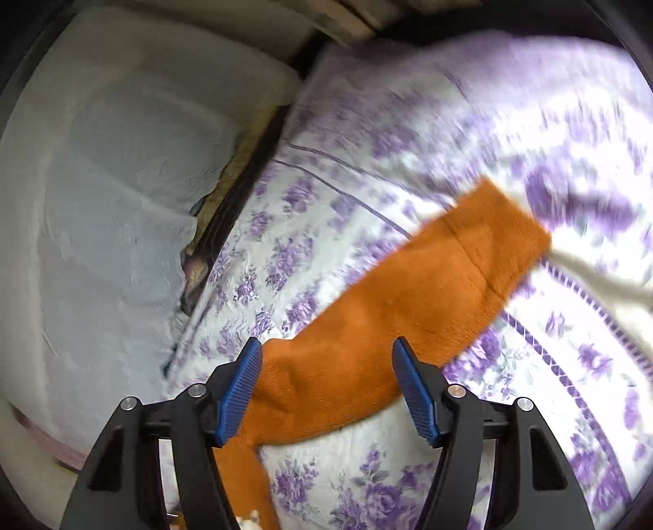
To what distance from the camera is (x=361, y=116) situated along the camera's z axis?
270 mm

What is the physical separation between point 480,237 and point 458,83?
18.9cm

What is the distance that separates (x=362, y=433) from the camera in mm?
128

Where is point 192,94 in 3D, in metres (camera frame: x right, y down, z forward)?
(-0.329, -0.443, 0.420)

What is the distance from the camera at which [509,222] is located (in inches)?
4.34

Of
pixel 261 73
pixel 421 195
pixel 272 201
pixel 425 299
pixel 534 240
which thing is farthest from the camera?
pixel 261 73

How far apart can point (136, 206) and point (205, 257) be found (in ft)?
0.769

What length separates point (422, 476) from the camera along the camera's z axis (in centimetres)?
8.7

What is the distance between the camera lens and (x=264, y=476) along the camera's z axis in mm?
164

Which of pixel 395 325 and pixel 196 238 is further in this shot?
pixel 196 238

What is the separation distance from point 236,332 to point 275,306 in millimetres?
84

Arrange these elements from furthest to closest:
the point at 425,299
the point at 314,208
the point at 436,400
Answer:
the point at 314,208 → the point at 425,299 → the point at 436,400

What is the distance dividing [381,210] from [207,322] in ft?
1.203

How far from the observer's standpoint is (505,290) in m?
0.102

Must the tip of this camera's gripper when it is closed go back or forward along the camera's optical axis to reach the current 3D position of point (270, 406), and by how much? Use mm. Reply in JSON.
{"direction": "forward", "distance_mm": 46}

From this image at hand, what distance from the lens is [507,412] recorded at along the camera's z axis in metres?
0.061

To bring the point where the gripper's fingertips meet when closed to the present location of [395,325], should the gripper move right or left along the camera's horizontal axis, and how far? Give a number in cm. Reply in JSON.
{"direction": "right", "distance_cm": 3.8}

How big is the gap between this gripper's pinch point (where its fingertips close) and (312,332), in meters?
0.060

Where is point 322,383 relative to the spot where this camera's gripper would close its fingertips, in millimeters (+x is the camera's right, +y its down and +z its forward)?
(-5, 32, 24)

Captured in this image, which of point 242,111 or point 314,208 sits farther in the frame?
point 242,111

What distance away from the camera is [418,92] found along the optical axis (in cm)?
21.3

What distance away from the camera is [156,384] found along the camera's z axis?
681 mm

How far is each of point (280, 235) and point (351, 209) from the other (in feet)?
0.432

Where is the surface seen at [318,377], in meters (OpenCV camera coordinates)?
(-0.006, 0.066, 0.156)

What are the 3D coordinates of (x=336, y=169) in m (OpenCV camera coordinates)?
(0.009, -0.136, 0.297)

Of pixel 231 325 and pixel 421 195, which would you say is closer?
pixel 421 195

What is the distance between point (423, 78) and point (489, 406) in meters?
0.313
